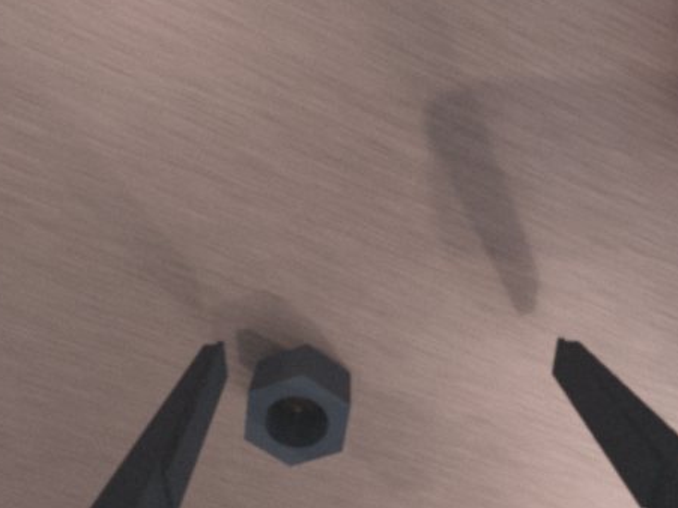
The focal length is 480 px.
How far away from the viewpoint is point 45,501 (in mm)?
153

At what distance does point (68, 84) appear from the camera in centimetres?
10.5

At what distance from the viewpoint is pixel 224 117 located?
106 millimetres

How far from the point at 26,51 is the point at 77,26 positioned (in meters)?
0.013

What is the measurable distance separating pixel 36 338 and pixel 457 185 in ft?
0.386

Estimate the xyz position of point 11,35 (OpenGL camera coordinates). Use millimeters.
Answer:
(-70, 47, -101)

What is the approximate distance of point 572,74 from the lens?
10.1 cm

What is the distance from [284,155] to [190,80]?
0.085 ft

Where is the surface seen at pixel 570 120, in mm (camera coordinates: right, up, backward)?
(51, 29, -105)

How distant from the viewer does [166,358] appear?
0.431 feet

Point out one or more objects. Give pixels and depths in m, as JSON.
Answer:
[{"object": "nut", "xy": [293, 426], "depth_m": 0.131}]

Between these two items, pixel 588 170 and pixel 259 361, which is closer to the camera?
pixel 588 170

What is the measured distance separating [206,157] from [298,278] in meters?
0.037

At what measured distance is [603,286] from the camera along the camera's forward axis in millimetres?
120

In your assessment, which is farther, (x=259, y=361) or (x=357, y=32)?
(x=259, y=361)

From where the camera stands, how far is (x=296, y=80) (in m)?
0.103

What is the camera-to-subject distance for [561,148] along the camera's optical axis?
10.7 cm
